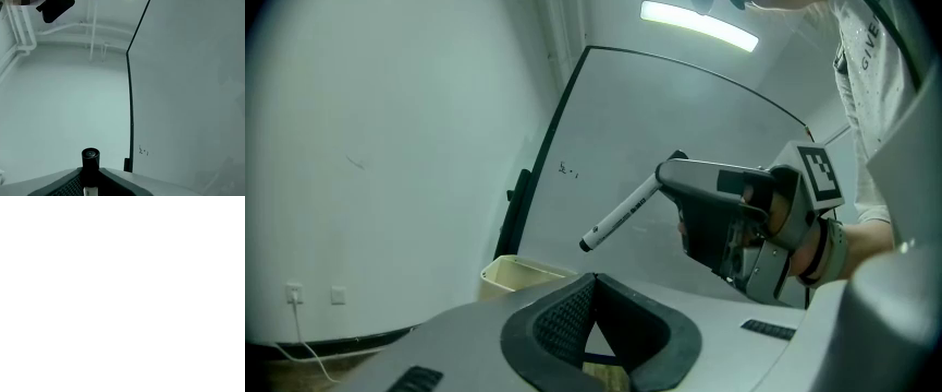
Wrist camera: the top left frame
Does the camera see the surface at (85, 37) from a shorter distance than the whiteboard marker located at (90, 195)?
No
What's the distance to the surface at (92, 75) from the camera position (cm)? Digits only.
194.0
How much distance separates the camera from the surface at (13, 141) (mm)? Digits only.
822
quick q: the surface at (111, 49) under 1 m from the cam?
No
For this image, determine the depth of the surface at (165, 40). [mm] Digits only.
312
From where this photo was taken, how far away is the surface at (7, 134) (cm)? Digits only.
82.8
